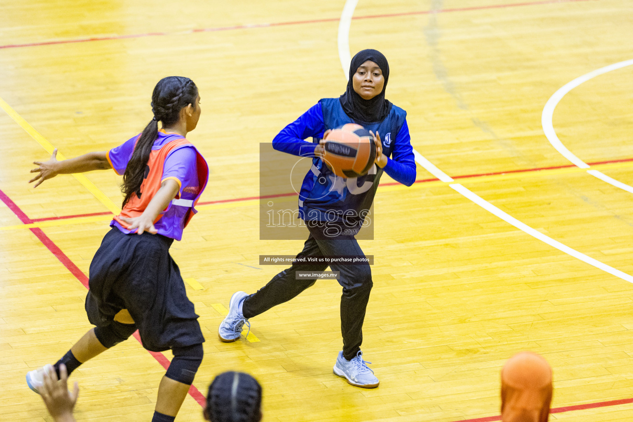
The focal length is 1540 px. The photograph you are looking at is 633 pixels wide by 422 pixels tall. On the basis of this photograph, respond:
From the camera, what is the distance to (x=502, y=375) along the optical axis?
3.81 meters

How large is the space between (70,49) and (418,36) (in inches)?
191

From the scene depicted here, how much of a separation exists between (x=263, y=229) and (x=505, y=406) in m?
9.02

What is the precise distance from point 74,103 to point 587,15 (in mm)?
8987

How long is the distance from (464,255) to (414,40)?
31.0 ft

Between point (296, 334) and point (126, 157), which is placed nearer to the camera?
point (126, 157)

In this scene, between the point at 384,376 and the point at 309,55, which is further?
the point at 309,55

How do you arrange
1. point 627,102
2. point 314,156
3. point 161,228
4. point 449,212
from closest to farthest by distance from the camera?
point 161,228 → point 314,156 → point 449,212 → point 627,102

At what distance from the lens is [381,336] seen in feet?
33.3

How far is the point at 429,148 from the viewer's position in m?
15.7

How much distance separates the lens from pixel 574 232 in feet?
41.9

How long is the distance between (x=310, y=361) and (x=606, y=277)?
9.66ft

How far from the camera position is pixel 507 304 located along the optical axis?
1084 centimetres

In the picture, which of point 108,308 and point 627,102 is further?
point 627,102

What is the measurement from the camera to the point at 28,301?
10.6 meters

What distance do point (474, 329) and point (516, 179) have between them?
14.6 feet

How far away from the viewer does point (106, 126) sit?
16.1 m

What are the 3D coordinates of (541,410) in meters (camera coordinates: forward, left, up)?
(3.81, -0.56, -0.49)

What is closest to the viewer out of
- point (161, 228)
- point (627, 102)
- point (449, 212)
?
point (161, 228)

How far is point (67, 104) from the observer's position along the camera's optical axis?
56.1 feet

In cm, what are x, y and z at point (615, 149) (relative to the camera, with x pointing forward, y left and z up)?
(1562, -303, 62)

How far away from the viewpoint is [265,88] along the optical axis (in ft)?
59.3

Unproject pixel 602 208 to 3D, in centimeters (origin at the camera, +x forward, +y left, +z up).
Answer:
(1355, -252, 2)
